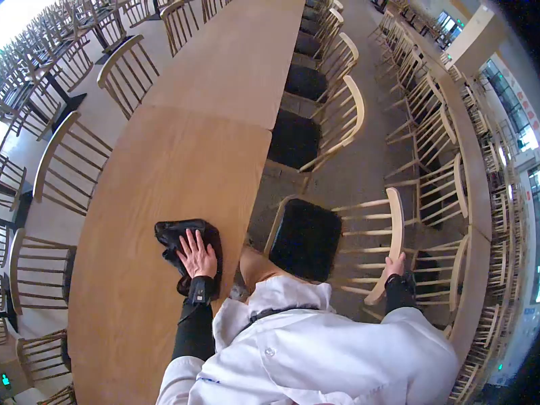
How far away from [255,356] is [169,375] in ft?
0.51

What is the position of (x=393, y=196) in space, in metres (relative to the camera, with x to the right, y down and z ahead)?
(0.479, -0.025, 0.701)

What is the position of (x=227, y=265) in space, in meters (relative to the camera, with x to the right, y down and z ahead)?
(-0.131, 0.200, 0.625)

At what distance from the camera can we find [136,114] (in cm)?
85.4

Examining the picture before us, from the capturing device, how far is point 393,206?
70.0cm

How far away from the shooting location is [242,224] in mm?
660

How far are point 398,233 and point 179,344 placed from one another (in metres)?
0.77

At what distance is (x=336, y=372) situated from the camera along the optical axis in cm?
16.5

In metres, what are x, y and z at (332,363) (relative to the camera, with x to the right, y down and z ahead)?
(0.079, 0.188, 0.181)

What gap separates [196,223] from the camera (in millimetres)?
633

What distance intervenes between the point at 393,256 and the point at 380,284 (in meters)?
0.11

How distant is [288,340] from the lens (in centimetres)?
24.5

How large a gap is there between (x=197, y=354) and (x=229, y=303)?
0.605 feet

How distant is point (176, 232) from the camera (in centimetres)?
60.7

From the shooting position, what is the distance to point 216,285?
1.982ft

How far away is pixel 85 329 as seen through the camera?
43.5cm
